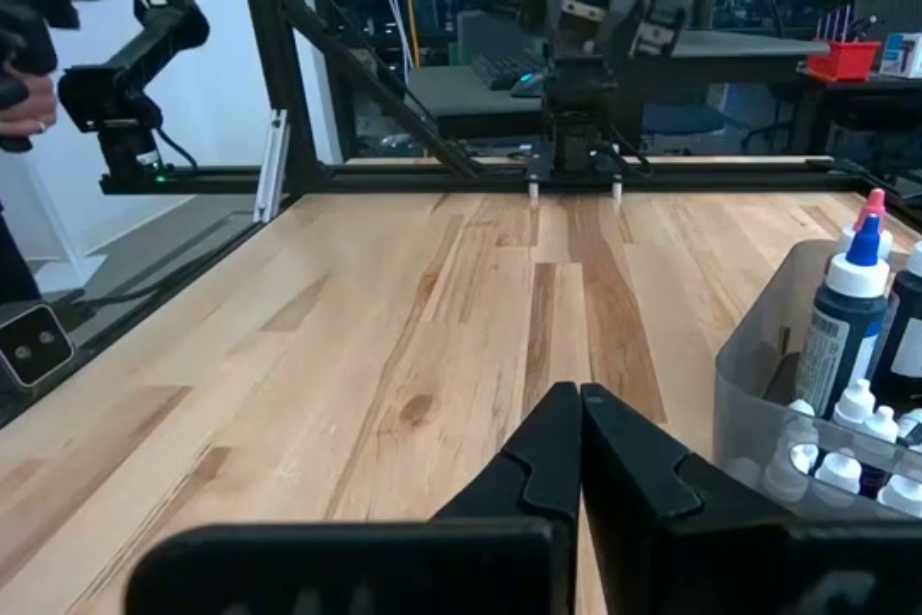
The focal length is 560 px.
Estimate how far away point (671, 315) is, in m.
0.443
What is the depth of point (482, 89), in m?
1.147
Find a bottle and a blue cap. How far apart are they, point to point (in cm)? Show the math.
Bottle: pixel (849, 301), depth ≈ 28.1 cm
Blue cap: pixel (868, 238), depth ≈ 27.9 cm
Offset across the image ≈ 3.3 cm
Depth offset = 28.1 − 27.9 = 0.2 cm
Distance = √(offset across the image² + depth offset²) = √(3.3² + 0.2²) = 3.3 cm
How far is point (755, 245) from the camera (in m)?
0.566
